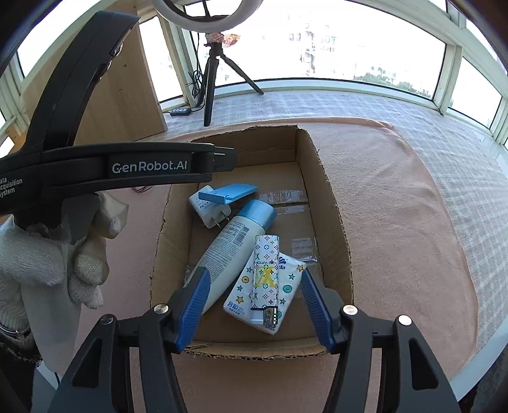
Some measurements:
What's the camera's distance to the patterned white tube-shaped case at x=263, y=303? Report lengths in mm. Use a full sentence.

Relative to the camera, the patterned white tube-shaped case at x=263, y=303 sits at a depth of 153 millimetres.

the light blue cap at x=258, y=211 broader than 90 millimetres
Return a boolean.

False

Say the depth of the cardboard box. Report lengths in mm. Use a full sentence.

From the viewpoint of this photo, the cardboard box is 284 millimetres away.

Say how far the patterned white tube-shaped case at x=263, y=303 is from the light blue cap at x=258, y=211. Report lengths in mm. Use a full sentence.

The estimated distance from the light blue cap at x=258, y=211 to the patterned white tube-shaped case at x=263, y=303 is 101 millimetres.

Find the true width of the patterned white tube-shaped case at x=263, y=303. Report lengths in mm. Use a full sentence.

Measured across, the patterned white tube-shaped case at x=263, y=303 comes to 22 millimetres.

